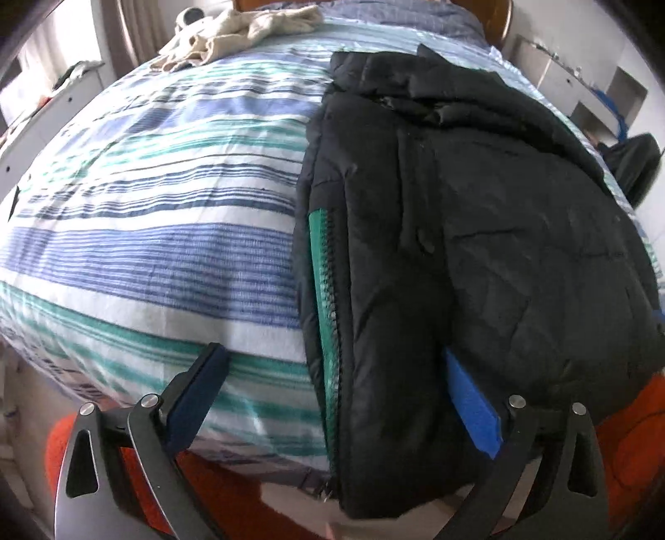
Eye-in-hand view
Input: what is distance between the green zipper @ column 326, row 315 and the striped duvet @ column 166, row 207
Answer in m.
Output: 0.130
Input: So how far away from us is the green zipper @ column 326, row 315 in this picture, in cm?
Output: 10.0
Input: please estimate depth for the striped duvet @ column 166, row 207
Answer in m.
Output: 0.141
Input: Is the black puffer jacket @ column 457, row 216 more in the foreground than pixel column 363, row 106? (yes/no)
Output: Yes
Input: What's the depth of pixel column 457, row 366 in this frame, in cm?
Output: 8.7
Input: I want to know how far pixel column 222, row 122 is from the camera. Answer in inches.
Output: 7.6
